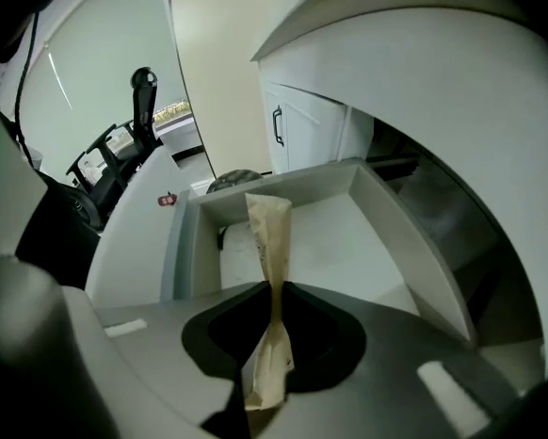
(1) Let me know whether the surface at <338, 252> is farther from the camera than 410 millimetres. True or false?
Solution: false
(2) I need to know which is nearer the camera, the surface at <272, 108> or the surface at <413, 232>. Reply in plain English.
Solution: The surface at <413, 232>, it seems.
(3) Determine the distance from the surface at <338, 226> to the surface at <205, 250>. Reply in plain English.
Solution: About 171 millimetres, straight-line.
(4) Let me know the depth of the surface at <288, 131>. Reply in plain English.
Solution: I'd estimate 352 millimetres.
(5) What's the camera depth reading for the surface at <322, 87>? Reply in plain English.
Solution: About 141 millimetres from the camera.
